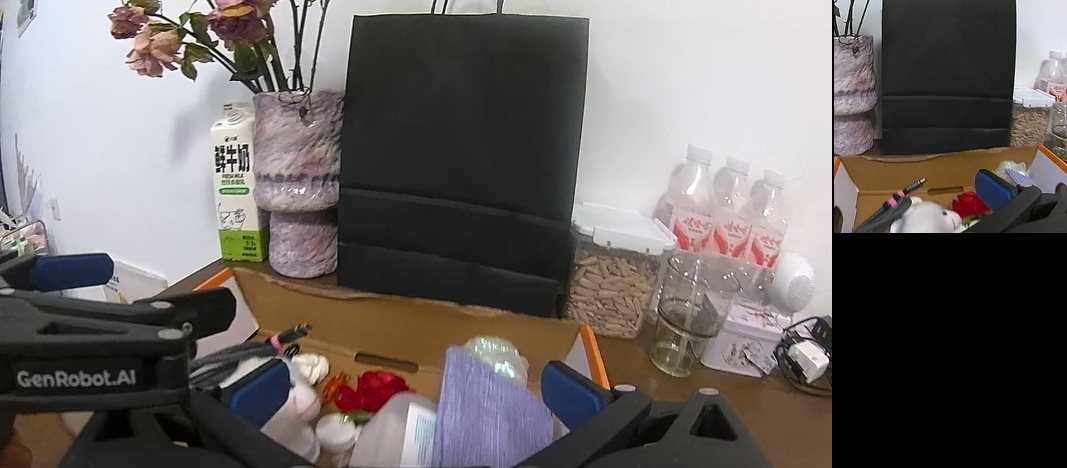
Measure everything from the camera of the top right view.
Operator: Estimate how far from the lens the point at (x=851, y=179) is. (in m)
Robot: 0.313 m
Operator: how about the point at (x=1018, y=231), is it farther than 0.05 m from the camera
Robot: yes
Operator: Find the distance between the box near (x=903, y=173) and the camera. (in m)
Robot: 0.337 m
Operator: How much extra depth does the point at (x=1046, y=98) have over the point at (x=968, y=217) (m)?
Robot: 0.210 m
Operator: Tell me the distance between the box near (x=903, y=173) and the point at (x=851, y=179). (in m)
Robot: 0.080 m
